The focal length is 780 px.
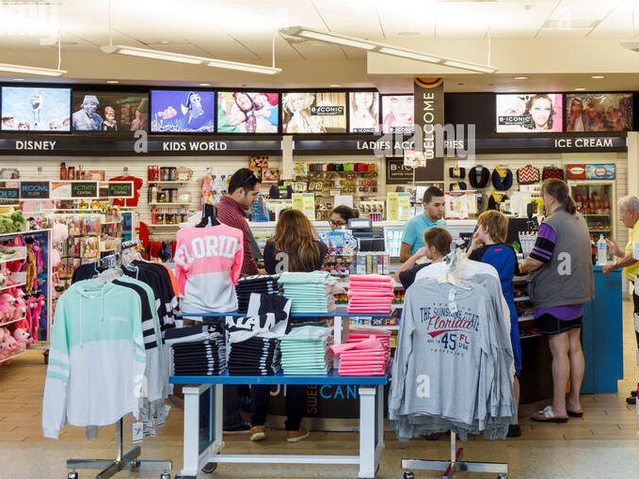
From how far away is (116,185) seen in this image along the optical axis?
13.4 metres

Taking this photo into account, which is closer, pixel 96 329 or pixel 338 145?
pixel 96 329

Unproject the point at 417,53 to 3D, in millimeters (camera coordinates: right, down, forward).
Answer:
(1160, -2218, 9054)

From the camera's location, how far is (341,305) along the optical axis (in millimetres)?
5281

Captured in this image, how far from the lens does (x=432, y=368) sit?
14.6ft

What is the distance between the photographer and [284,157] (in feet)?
42.9

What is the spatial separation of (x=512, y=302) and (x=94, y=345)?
281cm

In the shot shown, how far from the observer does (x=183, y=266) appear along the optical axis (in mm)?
5115

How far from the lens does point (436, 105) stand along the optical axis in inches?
447

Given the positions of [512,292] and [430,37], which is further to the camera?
[430,37]

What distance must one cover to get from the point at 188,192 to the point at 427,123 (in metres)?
4.57

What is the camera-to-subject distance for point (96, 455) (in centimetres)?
566

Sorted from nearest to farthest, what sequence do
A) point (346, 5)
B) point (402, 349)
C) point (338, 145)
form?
point (402, 349), point (346, 5), point (338, 145)

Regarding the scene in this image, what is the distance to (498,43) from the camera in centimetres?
1075

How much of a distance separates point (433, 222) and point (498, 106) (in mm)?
6661

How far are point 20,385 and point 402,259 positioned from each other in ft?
13.1

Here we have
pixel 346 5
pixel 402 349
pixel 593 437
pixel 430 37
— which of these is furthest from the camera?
pixel 430 37

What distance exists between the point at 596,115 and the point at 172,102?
7066mm

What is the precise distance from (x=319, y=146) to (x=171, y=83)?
2.63 meters

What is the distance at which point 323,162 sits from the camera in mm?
13193

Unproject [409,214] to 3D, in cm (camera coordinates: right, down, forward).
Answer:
(92, -26, 787)

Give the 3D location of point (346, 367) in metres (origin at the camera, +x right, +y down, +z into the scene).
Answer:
(0.17, 0.76, 4.69)
